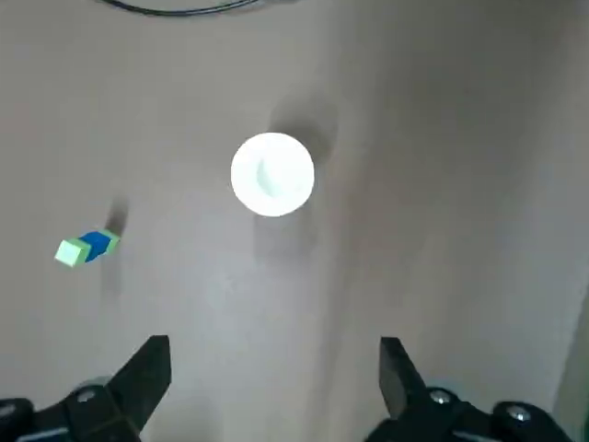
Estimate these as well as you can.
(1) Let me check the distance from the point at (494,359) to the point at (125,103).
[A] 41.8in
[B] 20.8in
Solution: [B] 20.8in
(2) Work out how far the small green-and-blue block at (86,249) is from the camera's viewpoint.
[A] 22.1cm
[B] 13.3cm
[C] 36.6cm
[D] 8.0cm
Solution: [C] 36.6cm
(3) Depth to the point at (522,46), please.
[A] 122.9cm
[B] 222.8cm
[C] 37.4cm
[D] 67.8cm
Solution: [C] 37.4cm
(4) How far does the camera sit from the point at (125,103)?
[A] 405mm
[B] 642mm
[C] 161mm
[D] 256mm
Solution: [A] 405mm
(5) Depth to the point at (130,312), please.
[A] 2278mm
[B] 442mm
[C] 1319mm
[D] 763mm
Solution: [B] 442mm
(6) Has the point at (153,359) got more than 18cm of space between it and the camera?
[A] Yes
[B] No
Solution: [B] No
